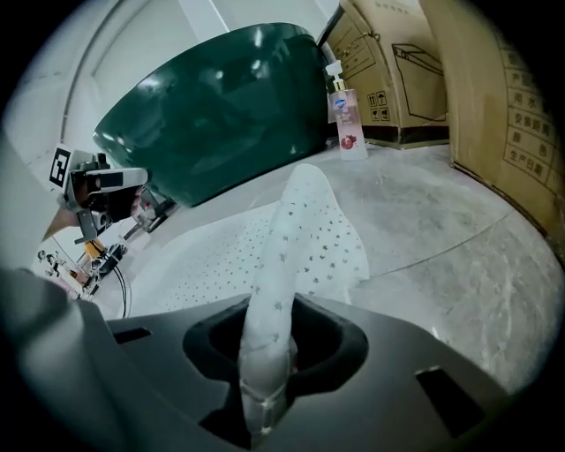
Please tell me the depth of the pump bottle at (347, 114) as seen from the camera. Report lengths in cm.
24.2
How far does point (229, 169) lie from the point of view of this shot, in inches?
18.6
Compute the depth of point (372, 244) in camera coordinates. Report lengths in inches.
5.1
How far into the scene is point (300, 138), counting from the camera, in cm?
44.4
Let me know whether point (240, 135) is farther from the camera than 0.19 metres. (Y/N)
Y
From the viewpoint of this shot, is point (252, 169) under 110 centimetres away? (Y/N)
Y
